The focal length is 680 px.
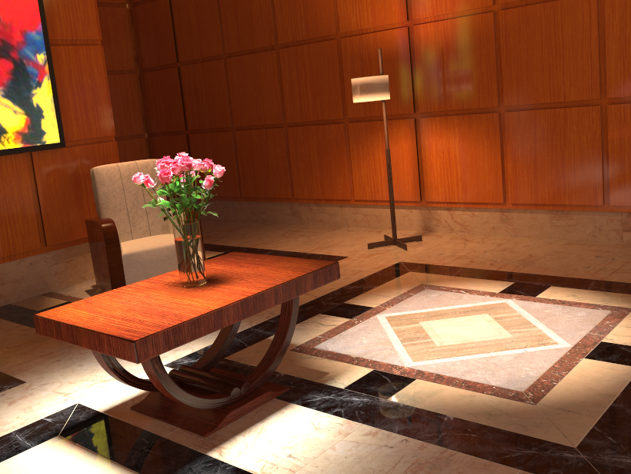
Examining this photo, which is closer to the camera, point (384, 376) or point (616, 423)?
point (616, 423)

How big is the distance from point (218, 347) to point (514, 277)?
86.0 inches

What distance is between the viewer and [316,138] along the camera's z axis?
22.5ft

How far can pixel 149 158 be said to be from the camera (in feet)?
28.5

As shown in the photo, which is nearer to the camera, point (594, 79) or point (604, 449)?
point (604, 449)

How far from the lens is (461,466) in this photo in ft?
7.88

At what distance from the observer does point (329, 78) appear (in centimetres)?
660

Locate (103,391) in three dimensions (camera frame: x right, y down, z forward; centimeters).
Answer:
(-104, 75, 335)

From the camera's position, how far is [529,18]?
525cm

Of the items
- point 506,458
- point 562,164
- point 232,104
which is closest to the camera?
point 506,458

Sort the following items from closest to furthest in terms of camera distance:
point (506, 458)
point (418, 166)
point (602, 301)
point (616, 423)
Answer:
point (506, 458)
point (616, 423)
point (602, 301)
point (418, 166)

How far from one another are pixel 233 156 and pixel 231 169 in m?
0.16

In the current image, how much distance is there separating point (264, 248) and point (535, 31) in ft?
9.66

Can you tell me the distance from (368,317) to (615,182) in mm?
2361

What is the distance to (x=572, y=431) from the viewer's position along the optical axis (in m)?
2.57

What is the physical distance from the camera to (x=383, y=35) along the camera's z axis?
240 inches

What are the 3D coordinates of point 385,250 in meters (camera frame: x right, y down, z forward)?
(0.59, 0.11, 5.72)

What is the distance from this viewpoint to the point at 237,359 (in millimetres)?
3602

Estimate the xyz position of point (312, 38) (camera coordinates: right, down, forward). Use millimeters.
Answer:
(-35, -1949, 6658)

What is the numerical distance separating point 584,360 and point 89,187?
407 centimetres

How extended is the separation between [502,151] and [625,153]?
3.14ft

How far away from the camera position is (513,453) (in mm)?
2454
